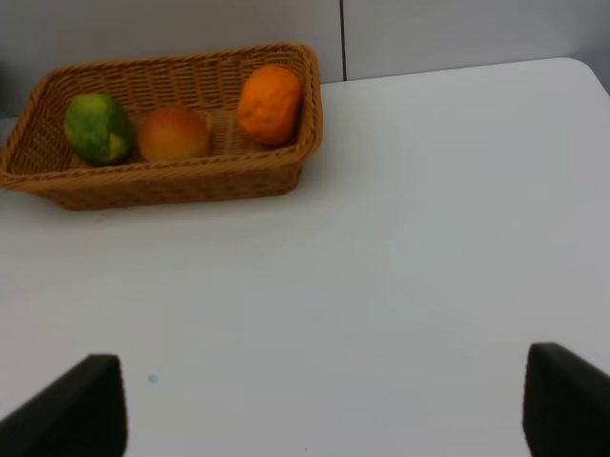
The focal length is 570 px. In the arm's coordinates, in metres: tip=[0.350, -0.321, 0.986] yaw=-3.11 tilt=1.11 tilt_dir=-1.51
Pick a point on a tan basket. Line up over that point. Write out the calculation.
Tan basket: at (163, 182)
Spot straight below the gripper: below the image
Gap right in the image ≈ -0.144 m
Gap up in the image ≈ 0.314 m
Image right, in the arm's axes = (cos(yaw), sin(yaw)) = (cos(-3.11), sin(-3.11)) = (-1.000, -0.032)
Image up, in the arm's axes = (-sin(yaw), cos(yaw)) = (0.032, -1.000)
Move = gap right × image right + gap up × image up = -0.144 × (-1.000, -0.032) + 0.314 × (0.032, -1.000) = (0.154, -0.309) m
Target = tip + move = (0.350, -0.321) + (0.154, -0.309) = (0.504, -0.630) m
Distance to move = √(0.154² + (-0.309)²) = 0.345 m
Lined up already (within 0.02 m)? 0.345 ≥ 0.02, so no
